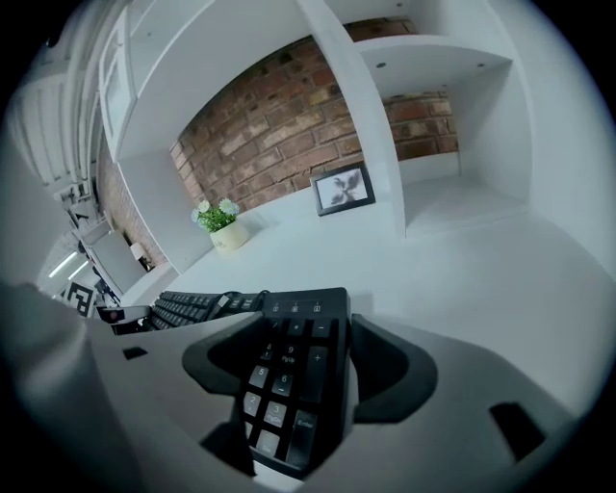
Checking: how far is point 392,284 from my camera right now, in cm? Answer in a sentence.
The camera sees point 392,284 at a depth of 13.8 cm.

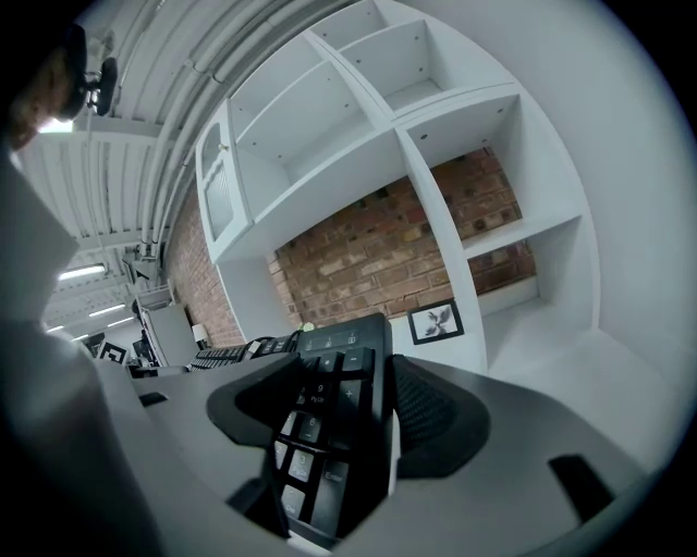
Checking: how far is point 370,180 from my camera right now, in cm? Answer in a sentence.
The camera sees point 370,180 at a depth of 41.3 cm.

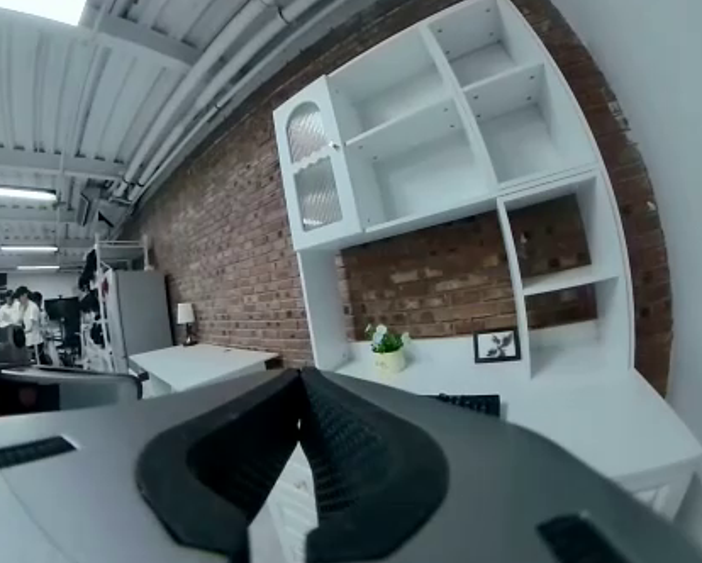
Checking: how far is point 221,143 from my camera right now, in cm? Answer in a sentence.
The camera sees point 221,143 at a depth of 166.3 cm.

